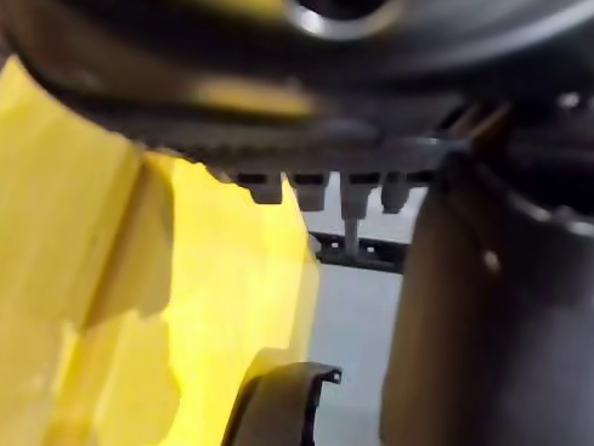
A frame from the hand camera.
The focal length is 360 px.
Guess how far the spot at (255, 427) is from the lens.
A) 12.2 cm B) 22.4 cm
B) 22.4 cm
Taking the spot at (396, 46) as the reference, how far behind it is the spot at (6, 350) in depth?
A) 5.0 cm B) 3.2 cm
A) 5.0 cm
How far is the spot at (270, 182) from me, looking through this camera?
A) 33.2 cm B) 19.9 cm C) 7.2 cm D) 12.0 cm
D) 12.0 cm
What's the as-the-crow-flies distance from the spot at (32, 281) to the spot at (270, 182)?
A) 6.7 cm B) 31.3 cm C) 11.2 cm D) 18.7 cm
A) 6.7 cm
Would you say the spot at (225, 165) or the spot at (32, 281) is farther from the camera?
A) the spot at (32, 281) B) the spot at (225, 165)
A) the spot at (32, 281)
